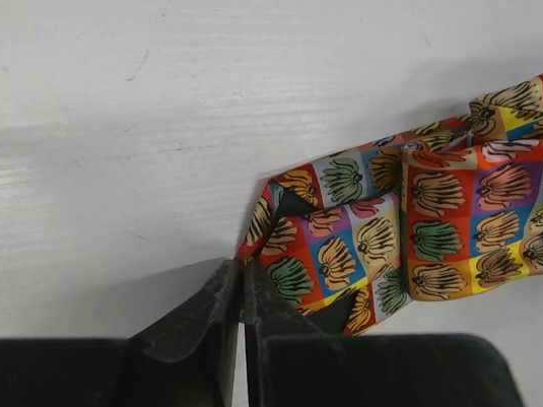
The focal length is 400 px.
I need to know: is the spot at (510,56) nearer the camera than the spot at (279,395) is?
No.
The spot at (410,26) is how far from the camera? (Unit: m)
0.175 meters.
So how far away from us is the spot at (483,311) in this picture? (Unit: m)
0.207 meters.
Between the spot at (44,283) and the spot at (510,56), what's the distance? (Unit: m)
0.227 meters.
How far does the spot at (483,311) sit from the spot at (61,139)? (Unit: m)
0.210 meters.
Checking: how far is the spot at (61,139) from my camera right now? (Unit: m)
0.125 meters.
